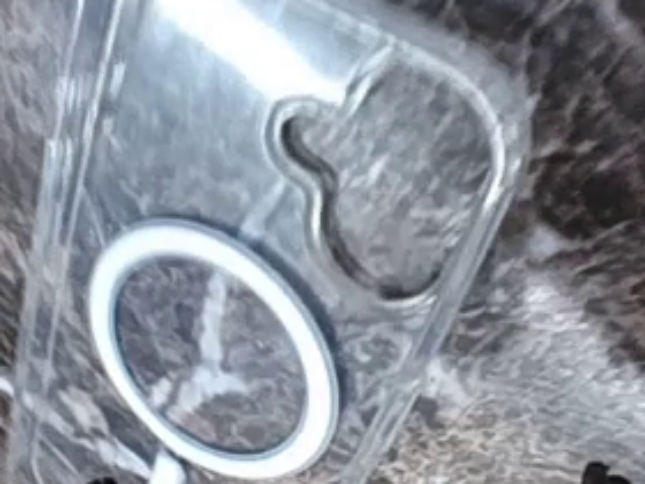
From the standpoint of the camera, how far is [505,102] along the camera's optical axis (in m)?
0.108

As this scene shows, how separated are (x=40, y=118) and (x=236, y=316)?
5.4 centimetres

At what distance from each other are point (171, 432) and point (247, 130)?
7.2 centimetres

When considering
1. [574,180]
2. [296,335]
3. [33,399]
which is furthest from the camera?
[33,399]

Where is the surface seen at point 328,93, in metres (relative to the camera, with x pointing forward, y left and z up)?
(0.119, -0.001, 0.023)

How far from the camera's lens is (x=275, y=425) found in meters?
0.149

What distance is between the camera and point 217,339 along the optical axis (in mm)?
148

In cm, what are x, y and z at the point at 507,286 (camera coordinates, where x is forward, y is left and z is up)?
(11.8, -2.8, -0.7)

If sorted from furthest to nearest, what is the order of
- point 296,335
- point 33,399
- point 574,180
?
point 33,399 > point 296,335 > point 574,180

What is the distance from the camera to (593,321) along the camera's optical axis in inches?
4.51

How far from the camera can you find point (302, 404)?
0.144 metres

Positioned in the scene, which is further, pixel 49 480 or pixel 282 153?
pixel 49 480

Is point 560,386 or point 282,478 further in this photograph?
point 282,478

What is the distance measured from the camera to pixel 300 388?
0.470 ft

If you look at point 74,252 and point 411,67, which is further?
point 74,252

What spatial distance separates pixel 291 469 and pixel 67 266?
2.39 inches

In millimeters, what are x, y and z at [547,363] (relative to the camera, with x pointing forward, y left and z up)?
(120, -35, -20)

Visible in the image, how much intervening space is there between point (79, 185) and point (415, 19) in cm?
7.6

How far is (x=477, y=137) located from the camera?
0.111 m

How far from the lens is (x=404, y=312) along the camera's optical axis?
12.8 centimetres

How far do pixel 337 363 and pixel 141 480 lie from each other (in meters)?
0.067

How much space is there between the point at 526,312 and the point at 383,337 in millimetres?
25

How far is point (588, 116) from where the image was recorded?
103mm
